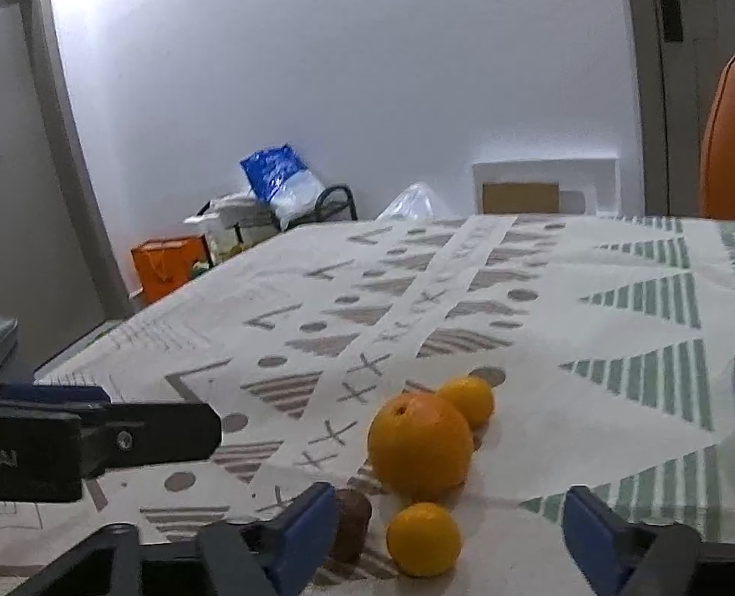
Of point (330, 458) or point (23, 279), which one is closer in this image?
point (330, 458)

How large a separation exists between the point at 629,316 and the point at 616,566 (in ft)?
0.786

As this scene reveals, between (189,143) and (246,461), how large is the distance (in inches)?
91.28

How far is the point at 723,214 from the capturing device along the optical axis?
0.529 metres

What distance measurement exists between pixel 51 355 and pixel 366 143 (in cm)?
184.9

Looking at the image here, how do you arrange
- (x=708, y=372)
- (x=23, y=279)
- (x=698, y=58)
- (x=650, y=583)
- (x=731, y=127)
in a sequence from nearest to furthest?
(x=650, y=583) → (x=708, y=372) → (x=731, y=127) → (x=698, y=58) → (x=23, y=279)

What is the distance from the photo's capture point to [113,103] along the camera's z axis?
8.108 ft

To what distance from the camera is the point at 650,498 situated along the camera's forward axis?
0.177 m

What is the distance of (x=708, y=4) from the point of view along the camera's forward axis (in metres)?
1.184

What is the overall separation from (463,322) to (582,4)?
4.811 ft

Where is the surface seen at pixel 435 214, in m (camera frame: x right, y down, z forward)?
(0.205, -0.258, 1.712)

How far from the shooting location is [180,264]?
95.79 inches

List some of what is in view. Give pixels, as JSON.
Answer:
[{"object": "dark red fruit", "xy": [351, 522]}]

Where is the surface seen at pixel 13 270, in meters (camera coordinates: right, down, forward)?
(-1.687, -0.176, 2.300)

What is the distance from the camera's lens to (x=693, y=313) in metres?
0.282

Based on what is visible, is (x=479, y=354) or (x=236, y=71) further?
(x=236, y=71)

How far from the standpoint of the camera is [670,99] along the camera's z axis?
1.358 meters

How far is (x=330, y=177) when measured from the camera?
6.724 feet
